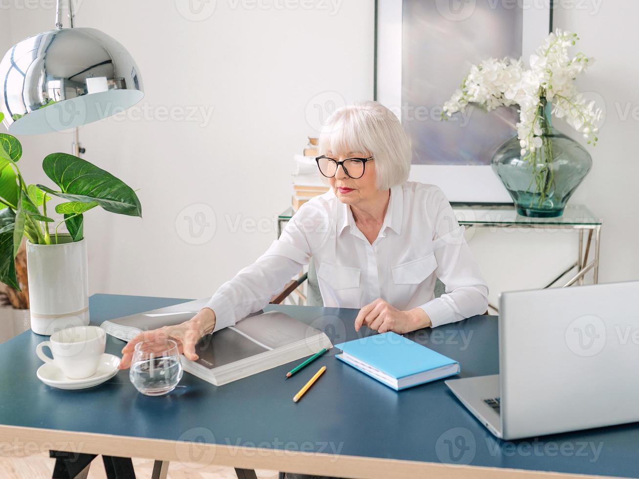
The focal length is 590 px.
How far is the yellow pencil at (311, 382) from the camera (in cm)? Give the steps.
Edge pixels: (326, 366), (293, 401)
Real size parallel to the image plane ~ 8.9 cm
Size in the image = sqrt((326 - 293)**2 + (401 - 366)**2) = 48 px
Distance = focal length * real size / size in the image = 590 * 8.9 / 48 = 109.4 cm
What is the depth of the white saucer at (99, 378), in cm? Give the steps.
Edge pixels: (36, 375), (119, 362)
Real size parallel to the image plane ~ 16.0 cm
Size in the image = sqrt((119 - 36)**2 + (375 - 362)**2) = 84 px
Distance = focal length * real size / size in the image = 590 * 16.0 / 84 = 112.4 cm
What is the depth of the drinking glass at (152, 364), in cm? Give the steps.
Edge pixels: (155, 340), (155, 396)
Real size parallel to the image plane ~ 10.1 cm
Size in the image = 396 - 340 = 56 px
Distance = focal length * real size / size in the image = 590 * 10.1 / 56 = 106.4 cm
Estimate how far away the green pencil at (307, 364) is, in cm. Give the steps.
Edge pixels: (285, 378), (328, 348)
Real size parallel to the image plane ~ 10.6 cm
Size in the image = sqrt((328 - 285)**2 + (378 - 348)**2) = 52 px
Distance = focal length * real size / size in the image = 590 * 10.6 / 52 = 120.3 cm
